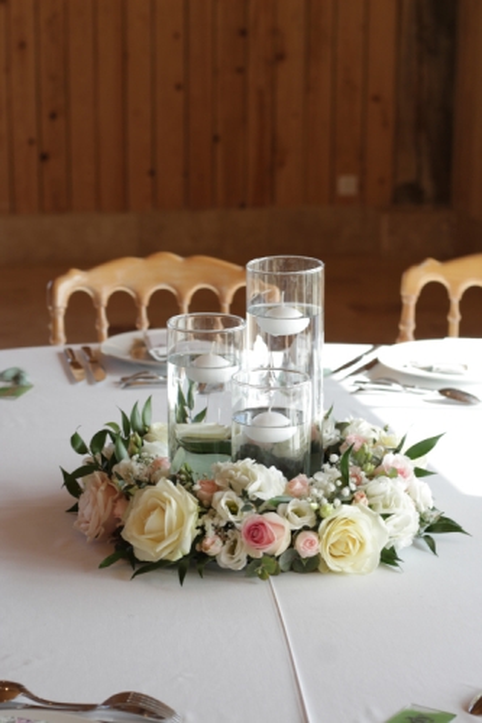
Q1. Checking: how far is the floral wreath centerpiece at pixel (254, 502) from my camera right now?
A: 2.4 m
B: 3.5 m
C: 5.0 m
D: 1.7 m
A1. D

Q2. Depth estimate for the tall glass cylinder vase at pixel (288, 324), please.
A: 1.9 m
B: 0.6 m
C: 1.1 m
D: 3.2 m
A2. A

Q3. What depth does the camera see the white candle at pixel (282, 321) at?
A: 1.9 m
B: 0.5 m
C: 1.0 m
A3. A

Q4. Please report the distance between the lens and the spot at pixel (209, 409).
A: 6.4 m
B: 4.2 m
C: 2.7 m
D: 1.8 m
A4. D

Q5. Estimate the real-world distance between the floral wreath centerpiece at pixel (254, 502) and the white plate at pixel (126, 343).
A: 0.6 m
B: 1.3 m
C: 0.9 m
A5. C

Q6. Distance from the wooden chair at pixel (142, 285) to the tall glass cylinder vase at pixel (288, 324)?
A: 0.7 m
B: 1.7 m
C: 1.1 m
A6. C

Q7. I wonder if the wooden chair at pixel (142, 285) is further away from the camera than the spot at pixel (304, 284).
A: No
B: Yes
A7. B

